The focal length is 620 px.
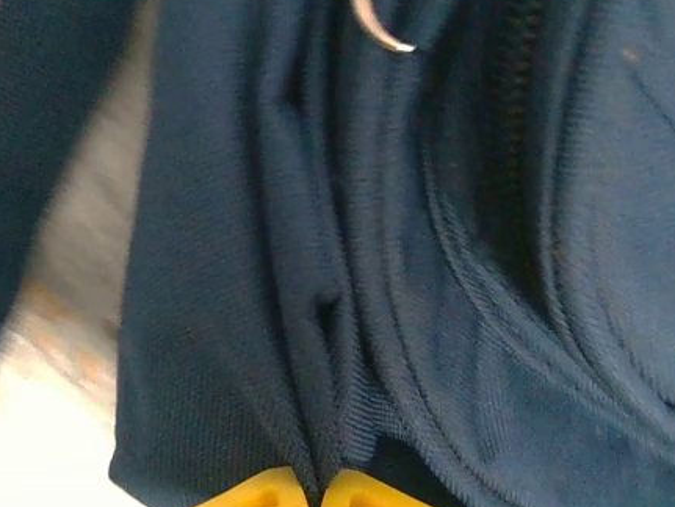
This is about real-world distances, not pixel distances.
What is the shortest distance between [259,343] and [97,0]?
0.084m

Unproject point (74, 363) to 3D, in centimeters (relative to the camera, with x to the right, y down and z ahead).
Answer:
(-5.9, 2.5, 13.3)

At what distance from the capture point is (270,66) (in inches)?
4.28

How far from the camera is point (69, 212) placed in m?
0.129

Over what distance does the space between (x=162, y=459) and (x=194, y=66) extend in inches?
2.69

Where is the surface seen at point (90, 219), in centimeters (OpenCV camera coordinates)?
(-5.5, -0.7, 13.2)

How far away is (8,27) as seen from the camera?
0.390 feet

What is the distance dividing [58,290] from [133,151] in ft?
0.115

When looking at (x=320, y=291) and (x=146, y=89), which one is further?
(x=146, y=89)

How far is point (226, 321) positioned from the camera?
0.098m

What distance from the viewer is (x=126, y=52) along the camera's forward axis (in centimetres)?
13.3

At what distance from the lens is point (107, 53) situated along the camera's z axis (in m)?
0.130

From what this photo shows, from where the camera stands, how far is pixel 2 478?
126 mm

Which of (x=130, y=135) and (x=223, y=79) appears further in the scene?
(x=130, y=135)

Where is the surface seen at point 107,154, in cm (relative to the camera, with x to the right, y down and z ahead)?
(-5.1, -2.2, 13.3)

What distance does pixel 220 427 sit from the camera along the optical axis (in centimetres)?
10.0

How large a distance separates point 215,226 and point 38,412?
0.220ft

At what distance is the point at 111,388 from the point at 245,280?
61 mm

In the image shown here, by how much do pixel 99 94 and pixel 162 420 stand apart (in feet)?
0.235

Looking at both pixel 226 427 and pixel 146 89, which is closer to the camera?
pixel 226 427

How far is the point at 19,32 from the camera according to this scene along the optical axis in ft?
0.394
